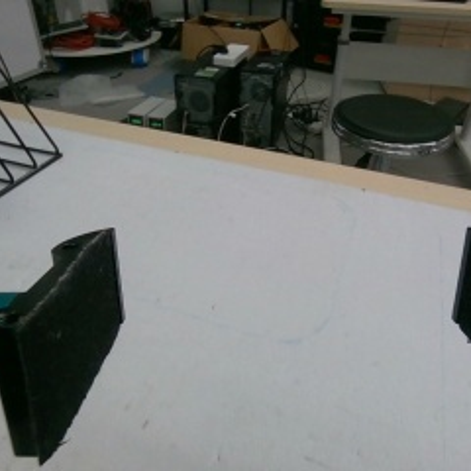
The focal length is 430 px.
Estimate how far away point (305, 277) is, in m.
0.314
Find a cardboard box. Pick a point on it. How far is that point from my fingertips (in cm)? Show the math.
Where the fingertips would meet: pixel (277, 266), depth ≈ 11.2 cm
Cardboard box: pixel (218, 28), depth ≈ 245.5 cm
Forward = object depth − fingertip depth = 245.5 − 11.2 = 234.3 cm
Right of the fingertips ≈ -14.8 cm
Down from the fingertips ≈ -120.7 cm
Straight-line distance = √(forward² + right² + down²) = √(234.3² + (-14.8)² + (-120.7)²) = 264.0 cm
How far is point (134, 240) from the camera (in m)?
0.342
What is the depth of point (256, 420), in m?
0.225
